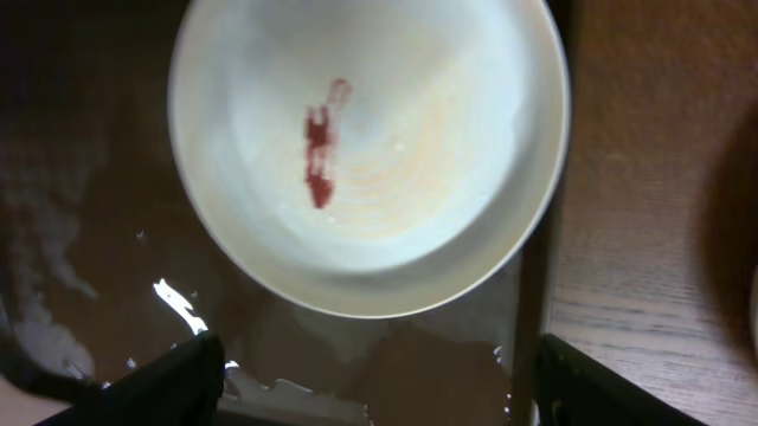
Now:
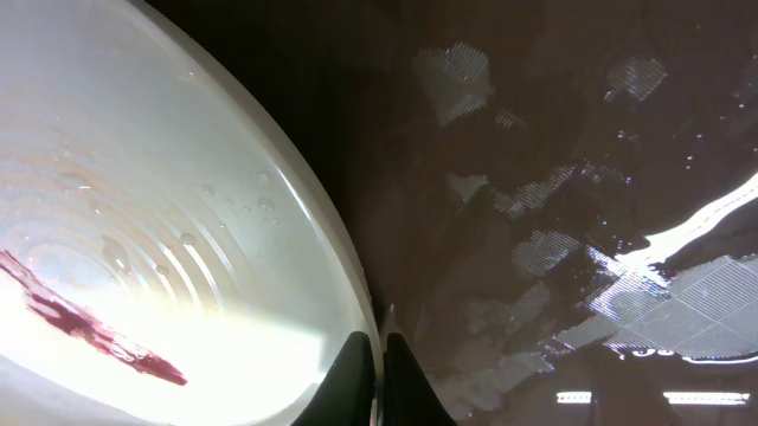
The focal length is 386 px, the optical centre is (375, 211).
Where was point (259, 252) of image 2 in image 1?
[283, 241]
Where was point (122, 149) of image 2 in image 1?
[248, 188]
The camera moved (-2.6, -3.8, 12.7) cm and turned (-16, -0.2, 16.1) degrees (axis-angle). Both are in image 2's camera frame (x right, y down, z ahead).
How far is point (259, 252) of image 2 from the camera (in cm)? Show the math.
Match in image 1: (283, 241)
Lens distortion: small
With the camera's turn undone = (283, 241) rotated by (16, 0.2, -16.1) degrees = (280, 158)
Disparity in y = 158 - 252 = -94 px
Pixels from centre = 158 - 211 = -53 px
Depth = (focal length · move down - pixels from centre · move ahead) / disparity = (386 · (-3.8) - (-53) · 12.7) / (-94) = (-1466.8 - (-673.1)) / (-94) = -793.7 / (-94) = 8.4 cm
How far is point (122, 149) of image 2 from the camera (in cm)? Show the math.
Match in image 1: (248, 188)
Lens distortion: small
With the camera's turn undone = (248, 188) rotated by (16, 0.2, -16.1) degrees = (227, 115)
Disparity in x = 227 - 122 = 105 px
Pixels from centre = 227 - 375 = -148 px
Depth = (focal length · move right - pixels from centre · move ahead) / disparity = (386 · (-2.6) - (-148) · 12.7) / 105 = (-1003.6 - (-1879.6)) / 105 = 876 / 105 = 8.3 cm
